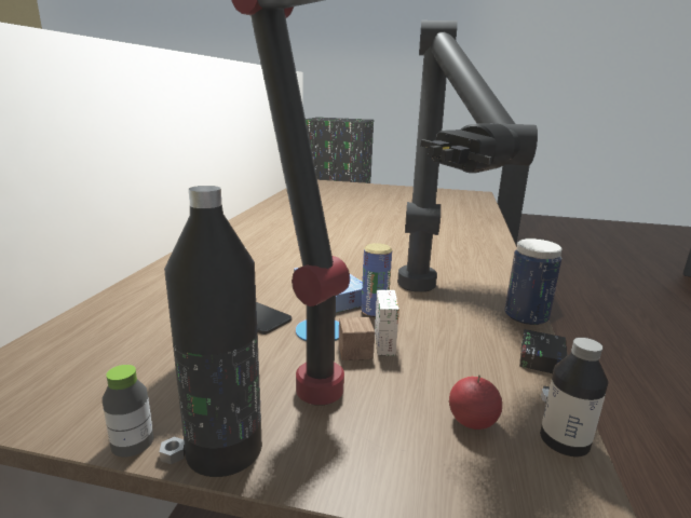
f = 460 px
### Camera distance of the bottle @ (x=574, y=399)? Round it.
approximately 52 cm

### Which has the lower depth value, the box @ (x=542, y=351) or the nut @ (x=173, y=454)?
the nut

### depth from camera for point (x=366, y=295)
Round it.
approximately 86 cm

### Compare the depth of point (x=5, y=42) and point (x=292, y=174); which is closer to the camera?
point (x=292, y=174)

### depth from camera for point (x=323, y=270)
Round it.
approximately 56 cm

